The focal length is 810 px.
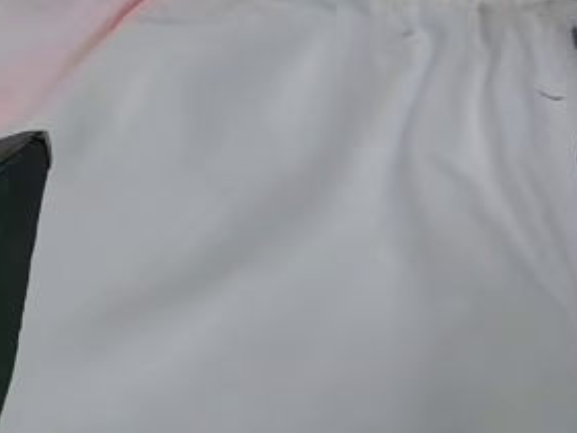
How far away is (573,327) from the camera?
0.768 ft

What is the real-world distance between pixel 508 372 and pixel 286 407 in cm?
6.0

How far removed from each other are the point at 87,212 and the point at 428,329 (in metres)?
0.106

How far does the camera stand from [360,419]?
21.6 centimetres

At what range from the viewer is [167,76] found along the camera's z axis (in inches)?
11.04

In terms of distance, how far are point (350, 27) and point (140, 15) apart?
8.2cm

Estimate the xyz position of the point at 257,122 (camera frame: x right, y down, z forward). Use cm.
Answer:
(-1.1, -3.2, 27.1)

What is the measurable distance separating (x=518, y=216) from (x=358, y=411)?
83 mm

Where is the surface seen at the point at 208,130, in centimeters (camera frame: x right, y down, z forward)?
(-2.7, -2.9, 26.8)

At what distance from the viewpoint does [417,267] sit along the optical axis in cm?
24.4

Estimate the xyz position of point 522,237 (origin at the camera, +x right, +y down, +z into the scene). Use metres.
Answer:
(0.071, 0.006, 0.253)

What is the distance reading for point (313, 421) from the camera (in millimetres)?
215

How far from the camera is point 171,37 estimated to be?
11.60 inches

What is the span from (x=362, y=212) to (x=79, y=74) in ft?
0.378

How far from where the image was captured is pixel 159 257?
0.240 metres

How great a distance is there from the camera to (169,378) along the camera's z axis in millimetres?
220

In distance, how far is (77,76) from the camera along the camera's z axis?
28.5 cm

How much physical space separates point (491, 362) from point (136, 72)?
151 mm
